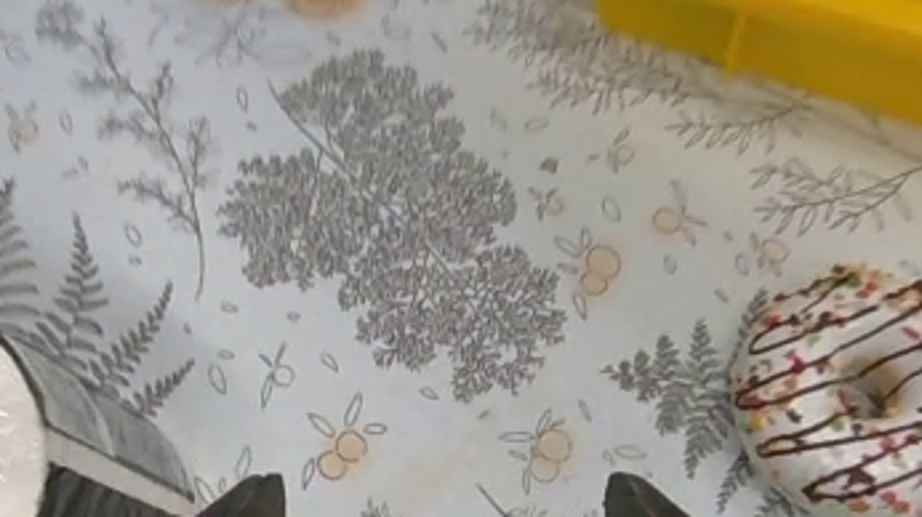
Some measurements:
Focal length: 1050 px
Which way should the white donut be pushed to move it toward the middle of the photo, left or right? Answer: left
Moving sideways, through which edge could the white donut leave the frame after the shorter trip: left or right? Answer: right
